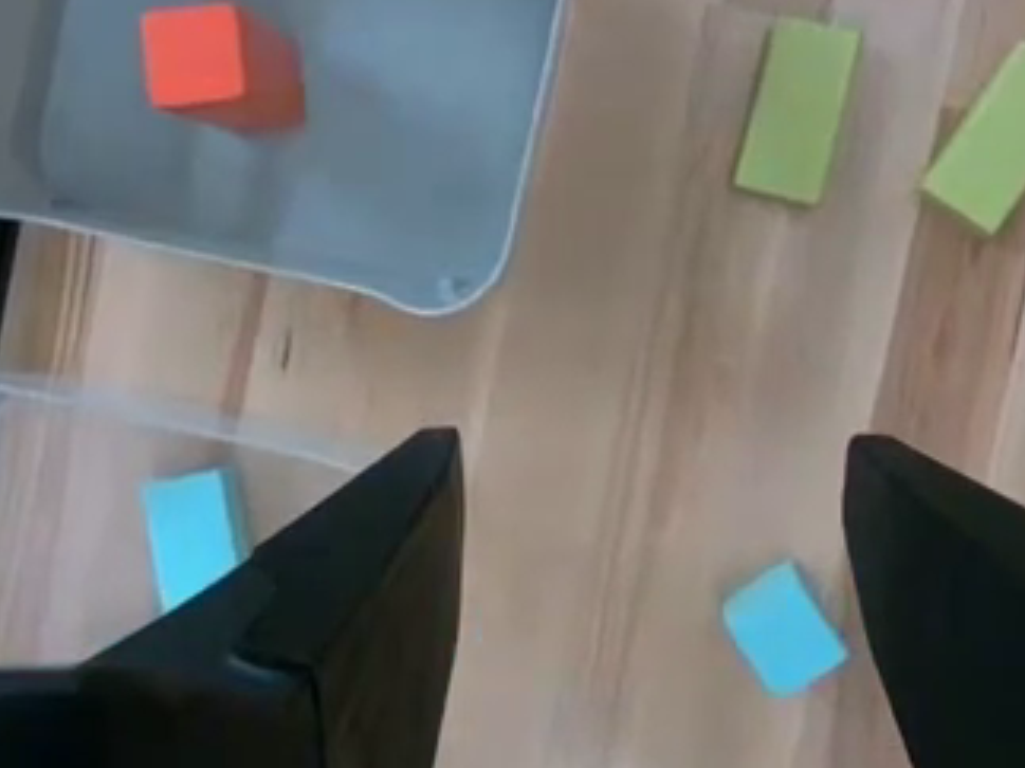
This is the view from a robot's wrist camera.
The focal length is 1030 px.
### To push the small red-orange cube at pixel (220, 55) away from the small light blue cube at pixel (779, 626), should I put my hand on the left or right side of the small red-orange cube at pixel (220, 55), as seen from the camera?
Right.

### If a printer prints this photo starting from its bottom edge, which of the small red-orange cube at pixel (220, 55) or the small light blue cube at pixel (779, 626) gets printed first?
The small light blue cube.

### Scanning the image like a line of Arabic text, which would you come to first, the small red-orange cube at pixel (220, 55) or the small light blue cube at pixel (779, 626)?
The small light blue cube.

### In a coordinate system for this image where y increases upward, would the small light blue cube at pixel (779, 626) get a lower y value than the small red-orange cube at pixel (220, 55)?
Yes.

